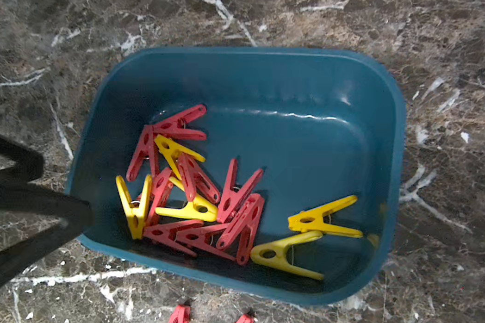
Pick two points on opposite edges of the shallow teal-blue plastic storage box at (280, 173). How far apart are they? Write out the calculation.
Actual size ≈ 24.5 cm
Opposite edges: (76, 153), (399, 185)
Size in pixels = √((399 − 76)² + (185 − 153)²) = 325 px
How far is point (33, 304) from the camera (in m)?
0.31
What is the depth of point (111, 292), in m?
0.29
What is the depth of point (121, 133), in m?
0.30
